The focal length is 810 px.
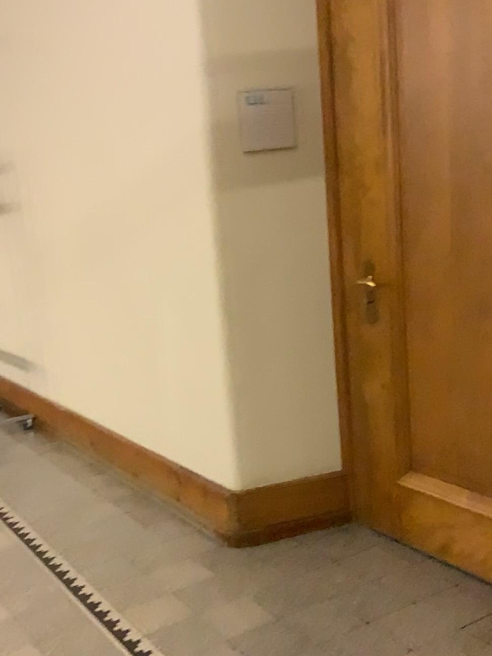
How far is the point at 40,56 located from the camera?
4127mm

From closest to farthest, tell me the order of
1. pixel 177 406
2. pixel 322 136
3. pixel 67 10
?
pixel 322 136, pixel 177 406, pixel 67 10

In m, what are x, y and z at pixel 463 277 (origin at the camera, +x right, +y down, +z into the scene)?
(0.70, -0.16, 2.64)

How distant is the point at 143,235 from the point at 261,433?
994 millimetres

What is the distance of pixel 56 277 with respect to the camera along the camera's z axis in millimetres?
4447

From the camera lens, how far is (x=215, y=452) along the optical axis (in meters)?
3.20

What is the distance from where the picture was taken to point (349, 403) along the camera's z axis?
128 inches

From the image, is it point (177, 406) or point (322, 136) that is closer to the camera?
point (322, 136)

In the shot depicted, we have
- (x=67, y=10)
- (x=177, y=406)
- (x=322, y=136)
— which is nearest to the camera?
(x=322, y=136)

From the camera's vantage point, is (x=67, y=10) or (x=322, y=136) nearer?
(x=322, y=136)

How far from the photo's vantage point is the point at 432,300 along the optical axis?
2778mm

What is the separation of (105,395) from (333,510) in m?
1.41

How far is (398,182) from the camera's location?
9.29 ft

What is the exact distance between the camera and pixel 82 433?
450 cm

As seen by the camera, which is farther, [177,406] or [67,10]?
[67,10]

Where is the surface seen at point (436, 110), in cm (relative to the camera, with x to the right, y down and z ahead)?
(61, -69, 263)

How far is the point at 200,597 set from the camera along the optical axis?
2.82 m

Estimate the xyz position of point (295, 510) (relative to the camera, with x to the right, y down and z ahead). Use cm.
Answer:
(20, 73, 325)

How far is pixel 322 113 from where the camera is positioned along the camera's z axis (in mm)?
3129

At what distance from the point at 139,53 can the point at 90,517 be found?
2026 millimetres

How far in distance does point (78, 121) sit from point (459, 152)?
198 cm

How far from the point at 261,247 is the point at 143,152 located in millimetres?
689

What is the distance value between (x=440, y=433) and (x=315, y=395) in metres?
0.60
